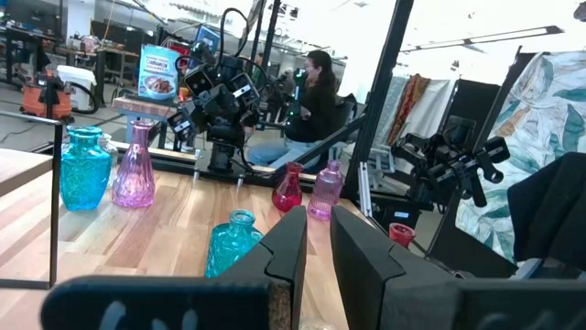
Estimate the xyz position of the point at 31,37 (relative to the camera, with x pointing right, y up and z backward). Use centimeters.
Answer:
(-363.5, 180.2, -406.0)

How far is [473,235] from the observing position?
241.2 centimetres

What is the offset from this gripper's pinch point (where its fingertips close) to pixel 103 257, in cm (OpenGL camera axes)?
(-25.7, -9.6, -26.9)

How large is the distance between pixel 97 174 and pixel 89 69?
16.526 feet

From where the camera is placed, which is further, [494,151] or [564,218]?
[564,218]

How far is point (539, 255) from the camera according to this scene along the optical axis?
1064 millimetres

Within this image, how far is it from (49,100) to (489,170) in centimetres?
522.2

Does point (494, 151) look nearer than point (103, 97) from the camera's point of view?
Yes

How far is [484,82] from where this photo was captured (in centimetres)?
302.3

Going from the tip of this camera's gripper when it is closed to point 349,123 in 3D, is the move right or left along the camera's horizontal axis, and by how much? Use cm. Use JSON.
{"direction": "right", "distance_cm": 13.4}

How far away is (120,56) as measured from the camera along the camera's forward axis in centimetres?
450.8

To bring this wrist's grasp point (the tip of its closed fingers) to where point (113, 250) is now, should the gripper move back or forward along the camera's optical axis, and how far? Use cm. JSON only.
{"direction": "forward", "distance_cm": 28.5}

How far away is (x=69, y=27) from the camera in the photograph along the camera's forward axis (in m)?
4.210

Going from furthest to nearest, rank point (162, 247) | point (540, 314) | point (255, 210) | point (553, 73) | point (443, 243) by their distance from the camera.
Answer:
1. point (443, 243)
2. point (553, 73)
3. point (255, 210)
4. point (162, 247)
5. point (540, 314)

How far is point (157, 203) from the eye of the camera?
1.814 ft

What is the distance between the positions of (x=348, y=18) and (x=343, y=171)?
396.8 centimetres

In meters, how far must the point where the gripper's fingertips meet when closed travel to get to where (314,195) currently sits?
0.564

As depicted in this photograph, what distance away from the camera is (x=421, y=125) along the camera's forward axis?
16.371ft

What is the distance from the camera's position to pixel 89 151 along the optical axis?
451 mm

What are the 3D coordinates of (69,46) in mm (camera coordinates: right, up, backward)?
(-3273, 1759, -4254)

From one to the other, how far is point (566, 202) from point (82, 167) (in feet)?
4.547

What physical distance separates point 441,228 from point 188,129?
2.745m

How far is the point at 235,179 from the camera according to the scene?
2.464 feet

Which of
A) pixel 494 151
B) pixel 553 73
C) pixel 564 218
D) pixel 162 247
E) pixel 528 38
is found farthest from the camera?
pixel 528 38

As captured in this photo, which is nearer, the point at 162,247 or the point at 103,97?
the point at 162,247

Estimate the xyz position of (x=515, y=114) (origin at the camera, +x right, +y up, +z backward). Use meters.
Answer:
(1.670, 0.404, -2.217)

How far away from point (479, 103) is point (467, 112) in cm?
18.1
